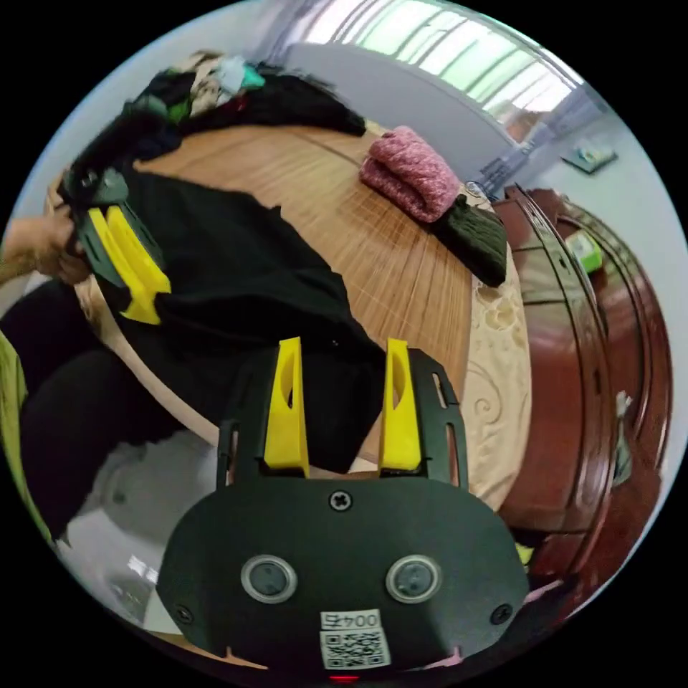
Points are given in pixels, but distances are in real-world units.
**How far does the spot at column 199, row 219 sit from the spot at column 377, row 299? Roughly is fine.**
36 cm

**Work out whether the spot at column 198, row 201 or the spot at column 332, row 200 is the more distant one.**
the spot at column 332, row 200

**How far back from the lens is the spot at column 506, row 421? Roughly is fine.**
34 cm

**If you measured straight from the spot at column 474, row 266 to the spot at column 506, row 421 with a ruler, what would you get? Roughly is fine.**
47 cm

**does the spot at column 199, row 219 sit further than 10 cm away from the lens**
yes

